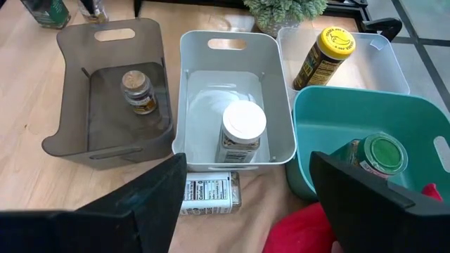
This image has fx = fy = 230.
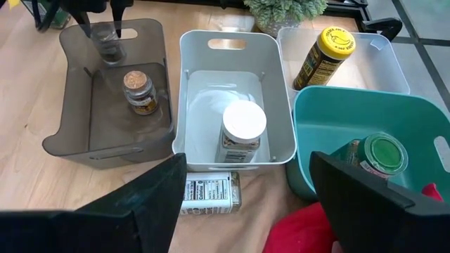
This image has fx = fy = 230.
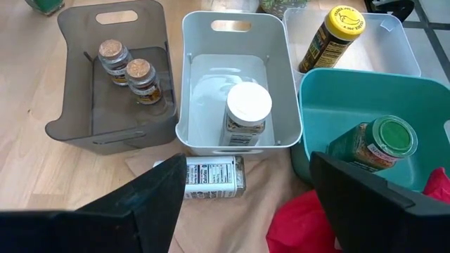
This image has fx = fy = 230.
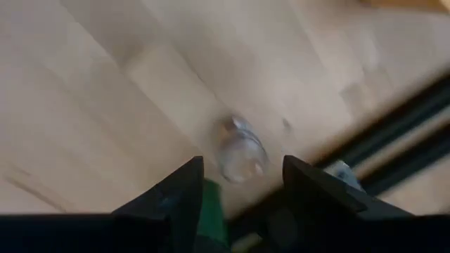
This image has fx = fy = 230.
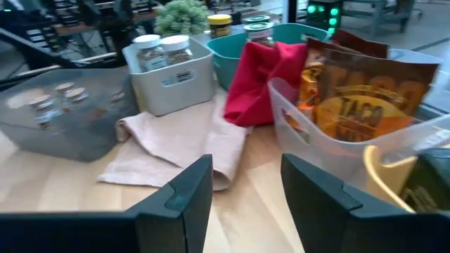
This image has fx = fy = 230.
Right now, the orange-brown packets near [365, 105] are 5.6 inches from the gripper tips.
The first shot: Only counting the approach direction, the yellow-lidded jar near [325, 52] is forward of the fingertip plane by 8.8 inches.
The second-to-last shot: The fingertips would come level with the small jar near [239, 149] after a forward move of 2.7 inches.
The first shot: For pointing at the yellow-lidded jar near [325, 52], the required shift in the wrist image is up.
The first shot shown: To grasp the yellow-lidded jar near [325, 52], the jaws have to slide right.
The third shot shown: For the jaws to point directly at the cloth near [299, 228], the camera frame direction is down.
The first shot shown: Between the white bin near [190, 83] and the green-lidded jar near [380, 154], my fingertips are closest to the green-lidded jar.
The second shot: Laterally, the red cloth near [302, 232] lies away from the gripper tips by 3.1 inches right.
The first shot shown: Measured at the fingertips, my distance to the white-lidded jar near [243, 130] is 4.7 inches.
